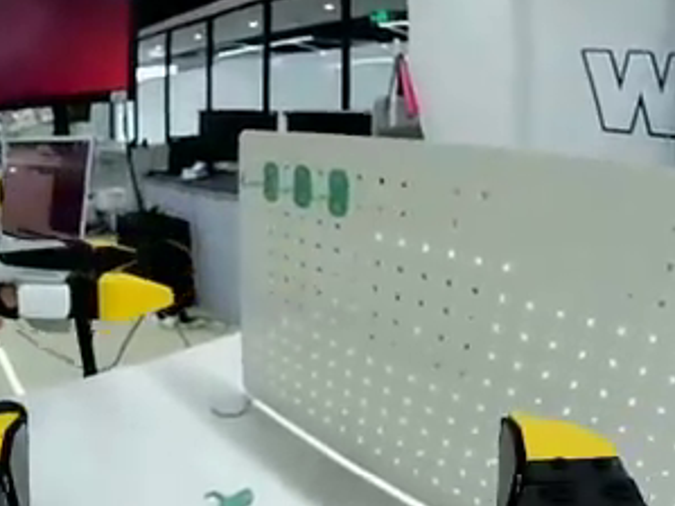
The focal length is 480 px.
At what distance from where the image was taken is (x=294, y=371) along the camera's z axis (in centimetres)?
56.6

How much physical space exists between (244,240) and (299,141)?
6.35 inches

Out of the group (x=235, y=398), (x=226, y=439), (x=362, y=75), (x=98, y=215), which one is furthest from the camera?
(x=98, y=215)

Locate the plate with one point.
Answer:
(592,321)

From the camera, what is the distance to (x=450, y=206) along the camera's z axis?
38.4 cm

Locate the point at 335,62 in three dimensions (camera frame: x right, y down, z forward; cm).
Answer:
(1.3, -170.7, 405.7)

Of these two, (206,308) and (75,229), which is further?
(206,308)

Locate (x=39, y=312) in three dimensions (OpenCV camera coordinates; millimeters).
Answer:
(-177, 41, 245)

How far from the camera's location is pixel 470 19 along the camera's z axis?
2.412m

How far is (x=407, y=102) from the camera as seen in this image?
2.742m

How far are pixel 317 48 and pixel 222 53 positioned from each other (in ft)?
4.257

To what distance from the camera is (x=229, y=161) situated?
2994mm

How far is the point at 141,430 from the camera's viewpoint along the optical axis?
550 millimetres

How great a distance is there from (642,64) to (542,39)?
24.86 inches

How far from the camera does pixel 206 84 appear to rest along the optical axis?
486.4 cm

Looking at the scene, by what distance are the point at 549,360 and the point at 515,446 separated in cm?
27.9

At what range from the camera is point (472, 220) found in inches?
14.62

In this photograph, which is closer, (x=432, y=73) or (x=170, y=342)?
(x=170, y=342)
